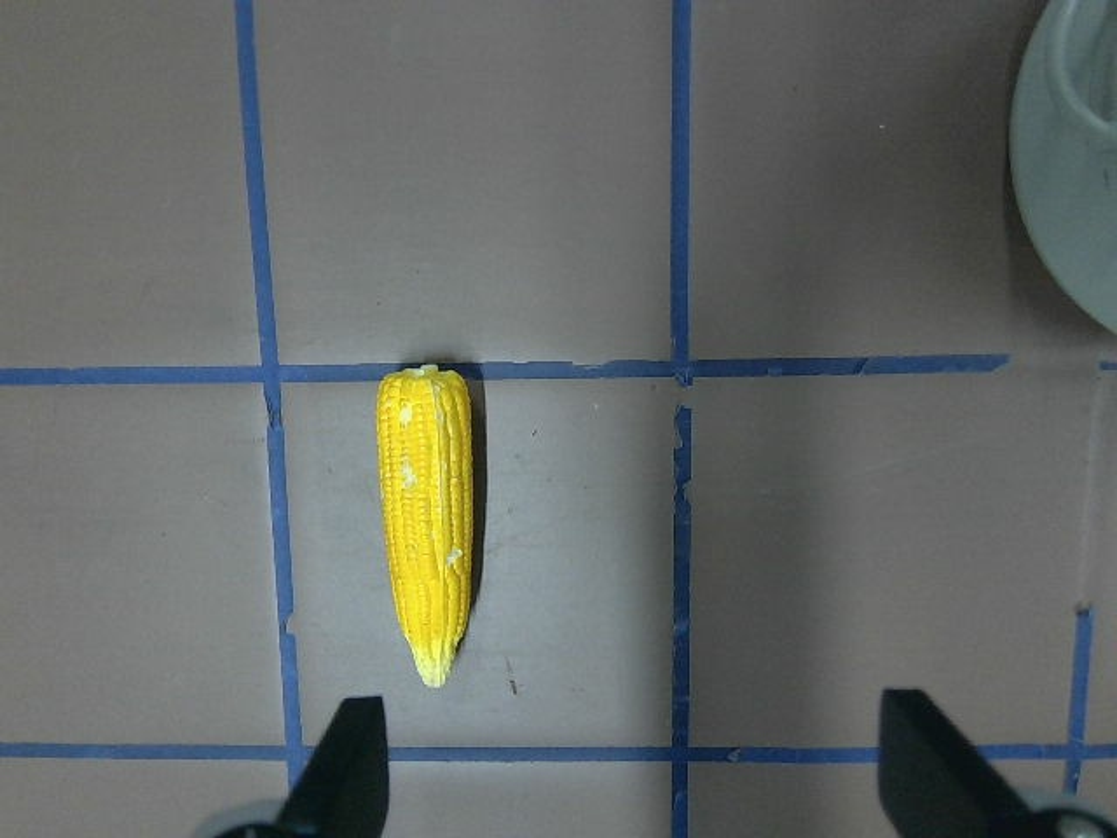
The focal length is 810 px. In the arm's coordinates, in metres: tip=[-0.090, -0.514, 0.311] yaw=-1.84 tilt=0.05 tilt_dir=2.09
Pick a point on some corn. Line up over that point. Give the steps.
Corn: at (424, 440)
Spot straight below the gripper: (602, 445)
Gap right in the picture ≈ -0.094 m
Gap up in the picture ≈ 0.010 m
Picture right, in the arm's axes = (cos(yaw), sin(yaw)) = (cos(-1.84), sin(-1.84)) = (-0.266, -0.964)
Picture up, in the arm's axes = (-sin(yaw), cos(yaw)) = (0.964, -0.266)
Move = gap right * picture right + gap up * picture up = -0.094 * (-0.266, -0.964) + 0.010 * (0.964, -0.266) = (0.035, 0.088) m
New position = tip + move = (-0.090, -0.514) + (0.035, 0.088) = (-0.055, -0.426) m
Length of the move = sqrt(0.035^2 + 0.088^2) = 0.095 m
Lined up before the move (within 0.02 m)? 0.095 >= 0.02, so no
